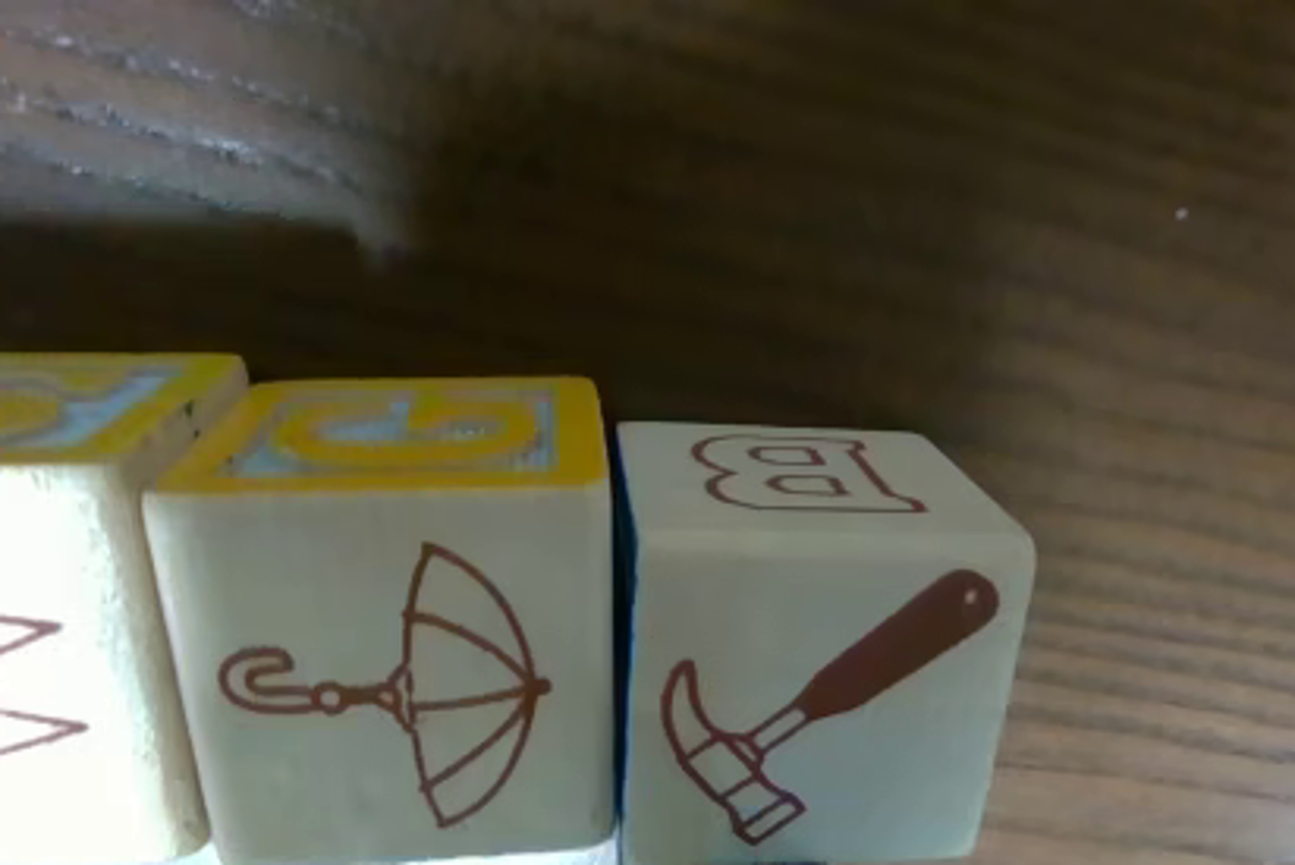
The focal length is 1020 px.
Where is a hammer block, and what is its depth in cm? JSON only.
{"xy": [828, 561], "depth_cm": 7.4}
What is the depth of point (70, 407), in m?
0.073
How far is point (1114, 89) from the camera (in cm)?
9.4
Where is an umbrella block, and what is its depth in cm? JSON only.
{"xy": [378, 517], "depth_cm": 6.7}
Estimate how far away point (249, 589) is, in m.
0.067
